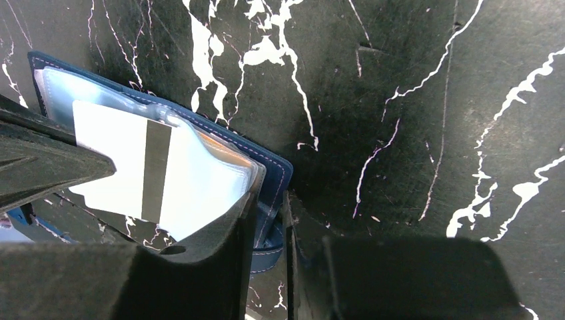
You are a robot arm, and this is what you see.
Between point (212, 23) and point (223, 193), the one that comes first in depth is point (212, 23).
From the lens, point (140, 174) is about 17 centimeters away.
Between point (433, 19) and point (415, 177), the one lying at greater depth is point (415, 177).
